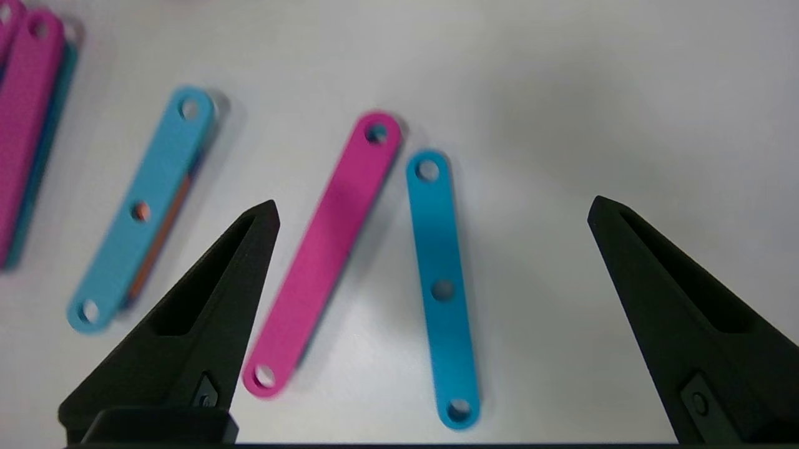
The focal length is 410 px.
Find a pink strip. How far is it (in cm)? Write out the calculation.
Location: (367, 158)
Endpoints: (257, 395), (387, 115)
Size in pixels = sqrt((387 - 257)^2 + (395 - 115)^2) = 309 px
Real size: about 12.9 cm
Distance from the camera = focal length * real size / size in pixels = 410 * 12.9 / 309 = 17.1 cm
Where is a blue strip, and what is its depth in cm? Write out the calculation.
Location: (437, 250)
Endpoints: (422, 292), (464, 287)
Size in pixels = sqrt((464 - 422)^2 + (292 - 287)^2) = 42 px
Real size: about 1.7 cm
Distance from the camera = focal length * real size / size in pixels = 410 * 1.7 / 42 = 16.6 cm
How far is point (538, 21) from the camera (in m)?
0.171
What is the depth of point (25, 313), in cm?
19.5
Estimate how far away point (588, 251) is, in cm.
16.7
